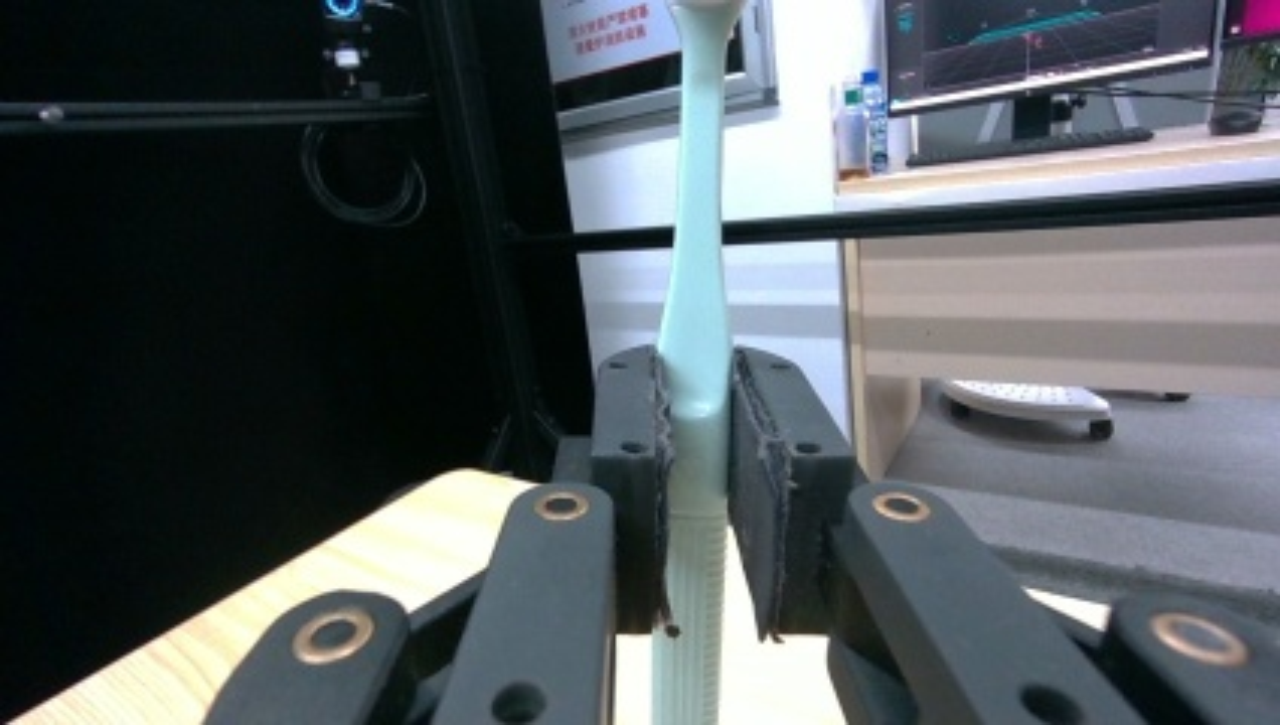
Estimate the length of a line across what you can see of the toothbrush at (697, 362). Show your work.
Physical size ≈ 1.0 cm
Opposite edges: (661, 361), (728, 363)
Size in pixels = √((728 - 661)² + (363 - 361)²) = 67 px
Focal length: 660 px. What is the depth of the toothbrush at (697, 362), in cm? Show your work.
Depth = focal length × physical size / size in pixels = 660 × 1.0 / 67 = 9.9 cm
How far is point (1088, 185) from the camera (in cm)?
97.6
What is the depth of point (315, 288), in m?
1.279
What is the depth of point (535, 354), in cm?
157.8
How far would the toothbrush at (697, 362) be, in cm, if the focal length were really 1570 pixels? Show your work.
Depth = focal length × physical size / size in pixels = 1570 × 1.0 / 67 = 23.4 cm
